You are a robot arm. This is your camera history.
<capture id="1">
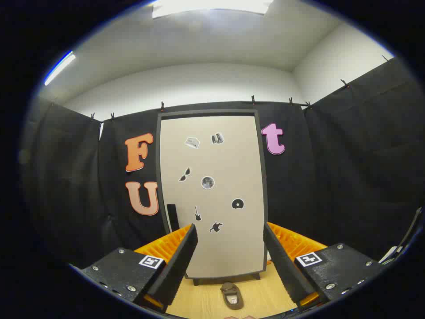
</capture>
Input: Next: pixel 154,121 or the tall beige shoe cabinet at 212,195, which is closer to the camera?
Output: The tall beige shoe cabinet at 212,195.
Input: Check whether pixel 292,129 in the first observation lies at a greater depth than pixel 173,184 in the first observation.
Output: Yep.
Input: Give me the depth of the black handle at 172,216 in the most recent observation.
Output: 428 millimeters.
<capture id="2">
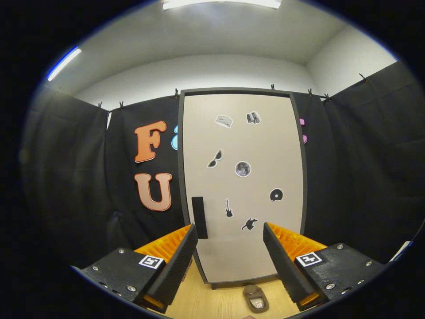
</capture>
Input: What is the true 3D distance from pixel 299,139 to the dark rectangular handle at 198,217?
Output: 387 millimeters.
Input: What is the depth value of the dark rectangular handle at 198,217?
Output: 350 millimeters.
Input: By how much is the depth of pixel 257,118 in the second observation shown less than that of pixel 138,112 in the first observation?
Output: 748 millimeters.
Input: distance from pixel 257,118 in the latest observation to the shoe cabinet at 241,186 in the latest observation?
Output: 225 millimeters.
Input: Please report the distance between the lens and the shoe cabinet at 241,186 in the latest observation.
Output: 368 millimeters.
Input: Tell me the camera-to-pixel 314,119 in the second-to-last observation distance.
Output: 907 millimeters.
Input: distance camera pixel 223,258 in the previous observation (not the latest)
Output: 420 millimeters.
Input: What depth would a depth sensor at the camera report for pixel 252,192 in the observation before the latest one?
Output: 459 millimeters.
